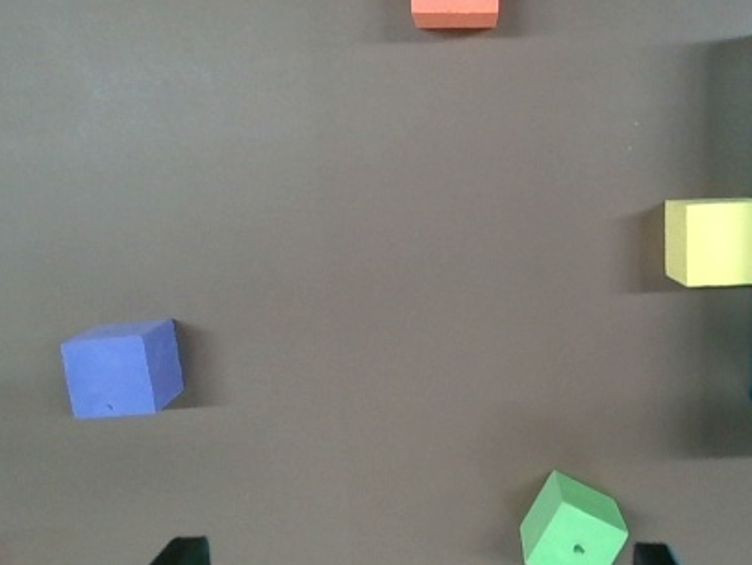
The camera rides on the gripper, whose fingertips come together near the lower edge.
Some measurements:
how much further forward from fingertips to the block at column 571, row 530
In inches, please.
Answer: approx. 14.7 in
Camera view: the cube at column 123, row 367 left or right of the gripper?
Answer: left
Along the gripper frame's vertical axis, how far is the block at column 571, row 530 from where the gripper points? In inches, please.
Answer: down by 6.5 in
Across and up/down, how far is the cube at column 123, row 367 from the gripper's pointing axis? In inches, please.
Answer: left by 9.7 in / down by 1.3 in
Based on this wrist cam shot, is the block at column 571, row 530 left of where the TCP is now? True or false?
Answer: false
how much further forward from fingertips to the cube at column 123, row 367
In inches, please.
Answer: approx. 14.3 in
